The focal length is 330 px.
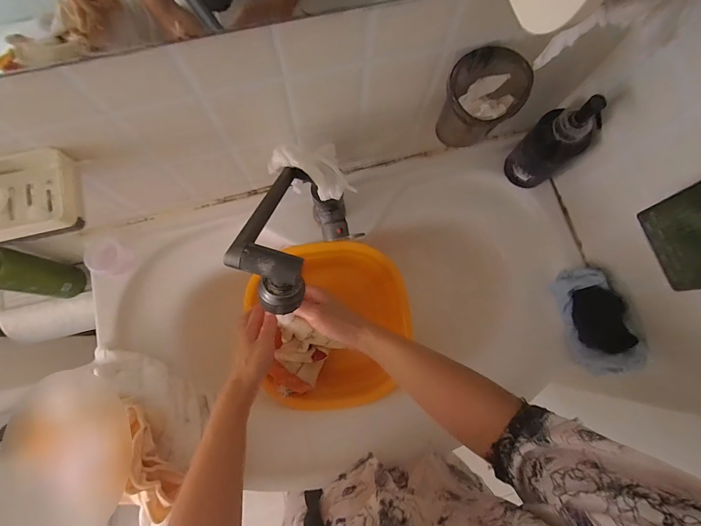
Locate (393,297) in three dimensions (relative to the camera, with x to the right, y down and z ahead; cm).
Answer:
(7.4, 6.0, 57.1)

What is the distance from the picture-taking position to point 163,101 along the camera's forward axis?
1.112 ft

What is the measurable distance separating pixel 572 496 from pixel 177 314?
571 mm

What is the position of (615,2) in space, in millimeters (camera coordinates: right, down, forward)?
(206, -203, 257)

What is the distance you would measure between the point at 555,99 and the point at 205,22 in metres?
0.531

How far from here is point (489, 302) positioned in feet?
2.158

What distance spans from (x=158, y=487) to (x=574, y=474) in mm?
416

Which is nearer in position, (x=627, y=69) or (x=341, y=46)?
(x=341, y=46)

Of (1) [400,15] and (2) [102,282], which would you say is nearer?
(1) [400,15]

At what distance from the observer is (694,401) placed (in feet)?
1.611

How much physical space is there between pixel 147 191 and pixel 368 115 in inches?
13.56

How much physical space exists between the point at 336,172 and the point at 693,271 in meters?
0.413

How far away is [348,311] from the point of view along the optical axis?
42.1 cm

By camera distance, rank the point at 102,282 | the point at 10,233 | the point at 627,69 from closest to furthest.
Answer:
the point at 10,233 → the point at 627,69 → the point at 102,282

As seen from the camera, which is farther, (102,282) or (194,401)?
(102,282)

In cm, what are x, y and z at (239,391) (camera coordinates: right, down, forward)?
(-13.0, 15.1, 38.7)

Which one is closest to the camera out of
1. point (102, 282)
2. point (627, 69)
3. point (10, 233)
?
point (10, 233)

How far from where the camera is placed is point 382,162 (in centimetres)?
59.5

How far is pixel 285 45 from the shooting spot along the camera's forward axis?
31.1cm

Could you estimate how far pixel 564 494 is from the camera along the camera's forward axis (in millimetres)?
248

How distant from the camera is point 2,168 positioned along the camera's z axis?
368 mm

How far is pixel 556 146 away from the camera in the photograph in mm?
512

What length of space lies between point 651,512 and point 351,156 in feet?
1.674
